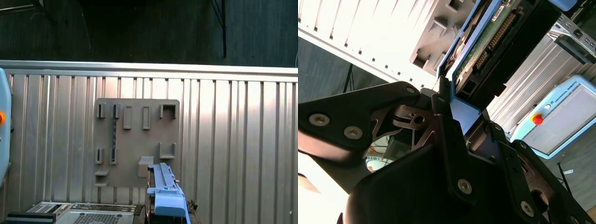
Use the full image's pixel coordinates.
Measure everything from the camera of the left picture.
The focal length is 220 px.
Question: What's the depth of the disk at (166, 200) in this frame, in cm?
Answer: 12.6 cm.

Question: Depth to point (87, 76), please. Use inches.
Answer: 22.0 in.

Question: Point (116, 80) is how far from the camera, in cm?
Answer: 55.8 cm.

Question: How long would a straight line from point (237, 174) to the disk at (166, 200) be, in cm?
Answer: 46.8 cm.

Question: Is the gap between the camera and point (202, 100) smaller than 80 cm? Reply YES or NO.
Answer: YES.

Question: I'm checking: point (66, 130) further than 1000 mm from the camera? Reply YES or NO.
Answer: NO.

